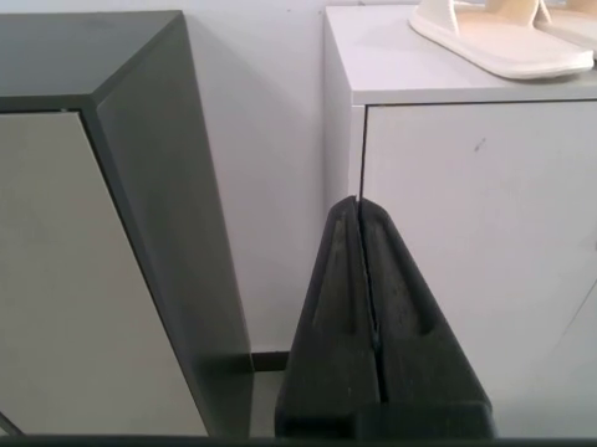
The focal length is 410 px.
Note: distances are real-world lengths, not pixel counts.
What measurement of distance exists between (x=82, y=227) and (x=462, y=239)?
0.21 metres

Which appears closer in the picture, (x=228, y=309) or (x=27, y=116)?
(x=27, y=116)

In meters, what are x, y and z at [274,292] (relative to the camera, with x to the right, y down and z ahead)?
(-0.032, 0.095, 0.556)

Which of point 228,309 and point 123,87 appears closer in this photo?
point 123,87

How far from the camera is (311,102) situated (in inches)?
14.56

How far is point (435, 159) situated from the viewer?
20.1 cm

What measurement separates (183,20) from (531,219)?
0.960 feet

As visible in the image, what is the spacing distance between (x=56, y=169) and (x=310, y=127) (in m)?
0.23

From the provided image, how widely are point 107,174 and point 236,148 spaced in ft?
0.68

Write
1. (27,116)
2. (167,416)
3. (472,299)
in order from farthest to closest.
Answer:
1. (167,416)
2. (472,299)
3. (27,116)

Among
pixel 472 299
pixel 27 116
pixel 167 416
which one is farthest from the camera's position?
pixel 167 416

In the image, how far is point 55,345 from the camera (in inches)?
11.42

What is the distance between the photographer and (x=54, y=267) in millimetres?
241

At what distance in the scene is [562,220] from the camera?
0.745ft

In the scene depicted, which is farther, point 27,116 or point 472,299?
point 472,299

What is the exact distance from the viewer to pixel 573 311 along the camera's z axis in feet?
0.95

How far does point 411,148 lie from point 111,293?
199 mm

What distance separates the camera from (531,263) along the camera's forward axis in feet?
0.83

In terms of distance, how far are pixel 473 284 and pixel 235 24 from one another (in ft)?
0.88

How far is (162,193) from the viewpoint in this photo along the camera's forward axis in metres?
0.26

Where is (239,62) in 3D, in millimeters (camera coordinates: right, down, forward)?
(-49, -135, 346)

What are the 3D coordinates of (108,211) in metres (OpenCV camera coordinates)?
(-0.098, -0.006, 0.216)

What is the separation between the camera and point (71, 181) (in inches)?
8.03
